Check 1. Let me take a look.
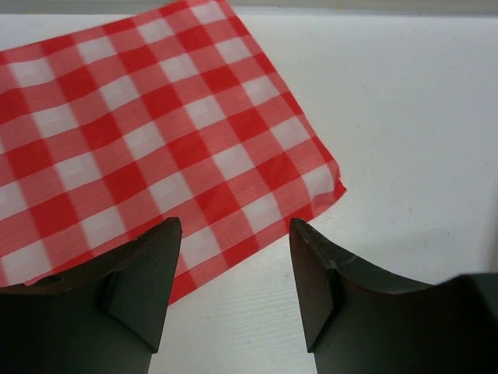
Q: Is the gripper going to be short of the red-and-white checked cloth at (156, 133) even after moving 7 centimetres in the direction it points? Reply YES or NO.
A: YES
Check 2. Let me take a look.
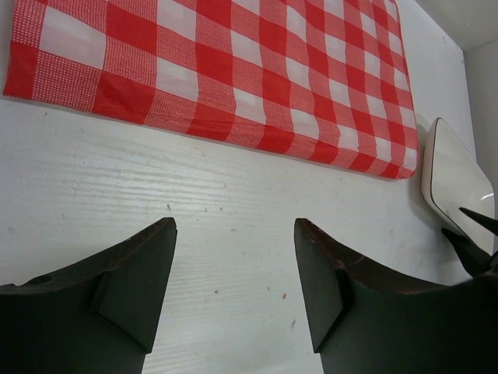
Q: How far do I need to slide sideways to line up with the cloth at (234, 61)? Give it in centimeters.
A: left 0.8
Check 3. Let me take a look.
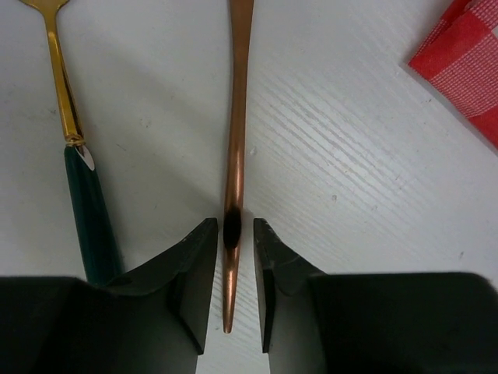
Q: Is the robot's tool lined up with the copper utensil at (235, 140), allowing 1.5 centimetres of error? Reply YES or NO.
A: NO
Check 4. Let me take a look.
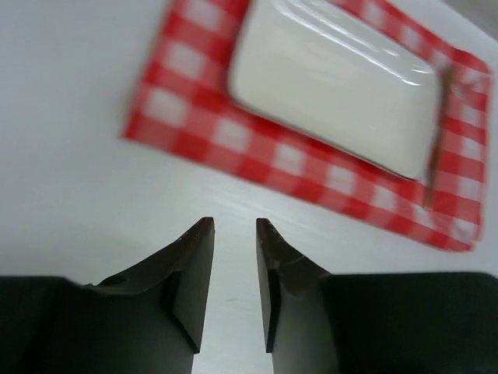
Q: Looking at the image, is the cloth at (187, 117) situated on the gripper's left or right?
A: left
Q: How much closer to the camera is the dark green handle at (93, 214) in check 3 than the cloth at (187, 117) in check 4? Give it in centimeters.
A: 14.1
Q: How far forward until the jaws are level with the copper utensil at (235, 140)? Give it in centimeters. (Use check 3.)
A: 2.7
